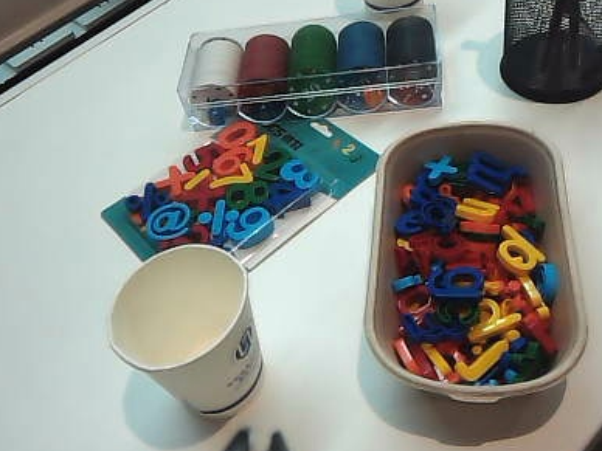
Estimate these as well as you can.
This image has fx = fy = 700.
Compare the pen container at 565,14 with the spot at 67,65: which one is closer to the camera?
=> The pen container at 565,14
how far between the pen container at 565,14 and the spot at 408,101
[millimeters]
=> 131 millimetres
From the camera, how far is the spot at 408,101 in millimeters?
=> 540 millimetres
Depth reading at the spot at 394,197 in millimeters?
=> 452 millimetres
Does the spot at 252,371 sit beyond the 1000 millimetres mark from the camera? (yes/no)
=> No
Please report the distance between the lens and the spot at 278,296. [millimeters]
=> 463 millimetres
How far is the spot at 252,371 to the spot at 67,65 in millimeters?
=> 406 millimetres
